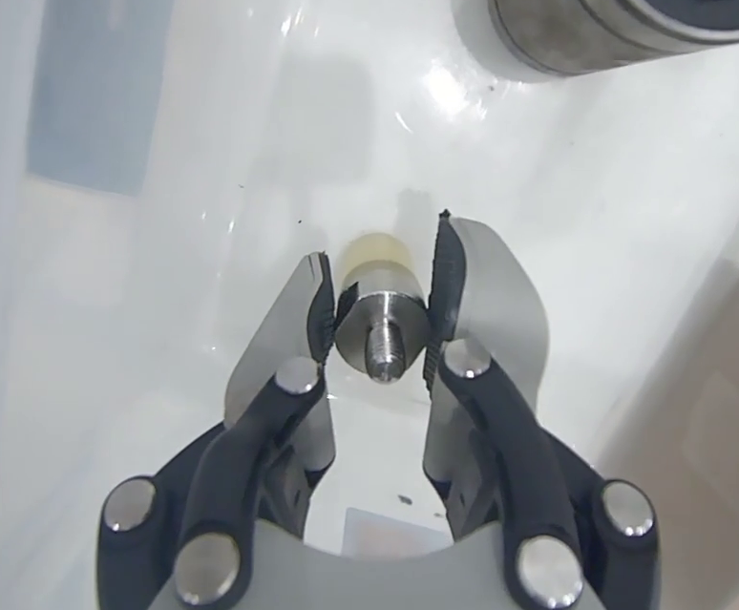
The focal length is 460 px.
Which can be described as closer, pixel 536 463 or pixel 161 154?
pixel 536 463

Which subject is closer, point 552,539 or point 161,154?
point 552,539

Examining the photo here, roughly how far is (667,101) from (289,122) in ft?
0.400

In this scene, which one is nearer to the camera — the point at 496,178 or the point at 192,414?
the point at 496,178

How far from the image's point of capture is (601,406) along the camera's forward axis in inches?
7.14

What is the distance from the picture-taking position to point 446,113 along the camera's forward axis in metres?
0.138

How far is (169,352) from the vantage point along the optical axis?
6.82 inches

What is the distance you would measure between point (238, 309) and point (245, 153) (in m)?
0.057

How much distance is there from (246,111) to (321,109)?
0.076 ft

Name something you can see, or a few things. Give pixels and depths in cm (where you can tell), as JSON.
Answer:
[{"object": "stud", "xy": [373, 323]}, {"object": "tray", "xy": [235, 58], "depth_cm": 13.1}]

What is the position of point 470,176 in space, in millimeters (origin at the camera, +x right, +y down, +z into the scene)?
(32, -42, 146)

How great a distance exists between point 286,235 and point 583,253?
104mm

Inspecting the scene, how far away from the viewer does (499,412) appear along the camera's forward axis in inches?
3.17

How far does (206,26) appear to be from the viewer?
0.405ft

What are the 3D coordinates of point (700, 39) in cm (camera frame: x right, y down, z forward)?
(5.5, -4.4, 6.6)

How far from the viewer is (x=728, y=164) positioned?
13.8 cm

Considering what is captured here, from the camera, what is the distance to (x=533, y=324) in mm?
100

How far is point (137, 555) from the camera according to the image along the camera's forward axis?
6.9 cm
